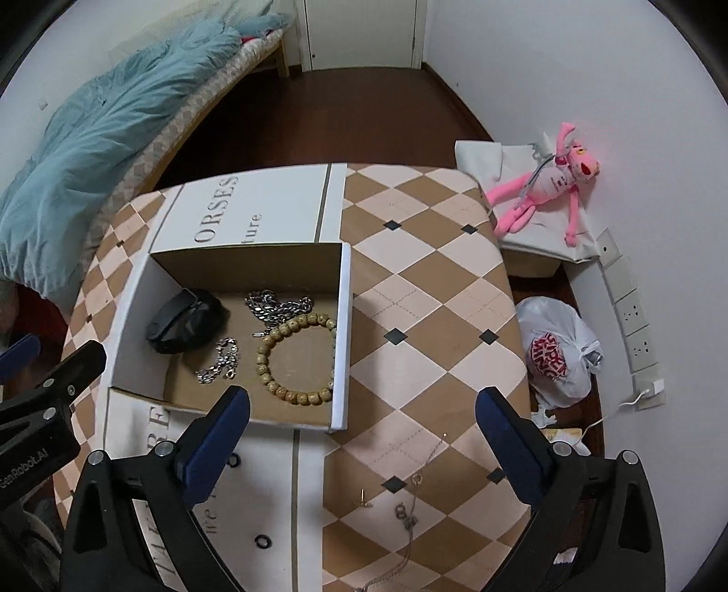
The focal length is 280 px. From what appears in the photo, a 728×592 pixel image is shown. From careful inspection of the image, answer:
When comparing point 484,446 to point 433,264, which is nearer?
point 484,446

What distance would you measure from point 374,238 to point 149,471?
26.4cm

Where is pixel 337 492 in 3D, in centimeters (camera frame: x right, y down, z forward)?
(-1.8, 13.9, 18.0)

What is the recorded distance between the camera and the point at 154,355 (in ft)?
0.65

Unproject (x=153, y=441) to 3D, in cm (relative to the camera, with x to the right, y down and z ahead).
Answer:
(-19.6, 12.4, 18.9)

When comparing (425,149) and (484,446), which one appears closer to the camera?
(484,446)

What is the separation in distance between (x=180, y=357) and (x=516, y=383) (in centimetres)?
30.6

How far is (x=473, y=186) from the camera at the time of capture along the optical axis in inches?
12.33

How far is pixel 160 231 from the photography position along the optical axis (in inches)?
11.56

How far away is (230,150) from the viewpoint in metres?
1.10

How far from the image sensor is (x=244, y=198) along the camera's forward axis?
12.14 inches

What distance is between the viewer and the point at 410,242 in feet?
0.90

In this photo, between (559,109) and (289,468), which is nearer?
(289,468)

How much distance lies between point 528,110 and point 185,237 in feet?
3.52

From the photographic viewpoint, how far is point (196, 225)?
29.3cm

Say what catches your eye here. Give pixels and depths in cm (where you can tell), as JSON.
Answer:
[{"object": "heavy silver chain", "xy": [276, 307]}, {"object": "thin silver bracelet", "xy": [221, 359]}, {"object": "open cardboard box", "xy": [343, 336], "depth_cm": 15.8}, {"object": "thin necklace", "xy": [411, 513]}, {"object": "small gold earring", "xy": [362, 502], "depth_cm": 17.6}, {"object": "pink plush toy", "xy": [546, 182], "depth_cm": 56.3}]

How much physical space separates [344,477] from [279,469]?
2.02 inches

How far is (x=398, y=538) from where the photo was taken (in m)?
0.16
